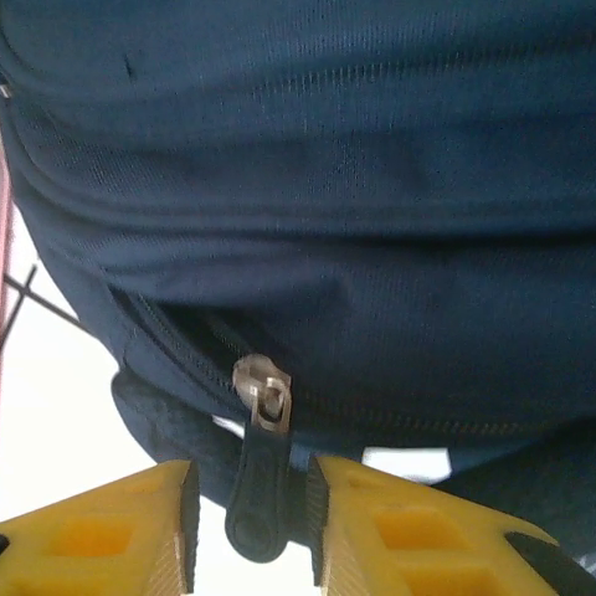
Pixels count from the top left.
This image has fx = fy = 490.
> how far till the fingertips are even with the backpack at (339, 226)
(in mm) No need to be exact.
About 27 mm.
> Looking at the gripper, is the backpack off to its left or its right?
Right.
